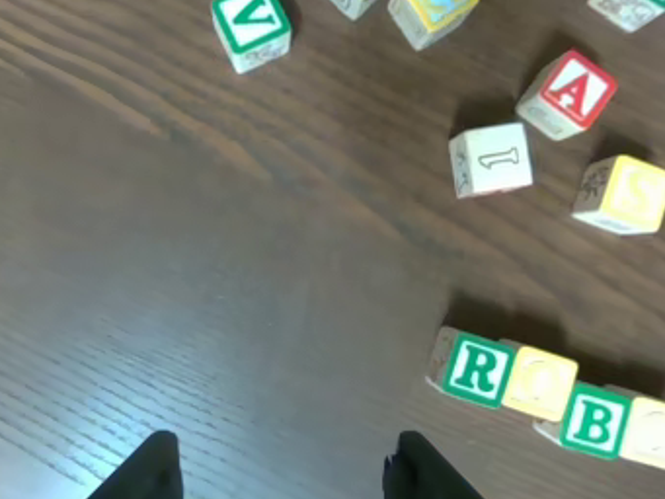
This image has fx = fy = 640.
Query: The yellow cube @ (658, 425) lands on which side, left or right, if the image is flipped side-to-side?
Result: left
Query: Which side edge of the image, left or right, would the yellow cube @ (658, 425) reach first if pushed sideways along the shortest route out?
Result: right
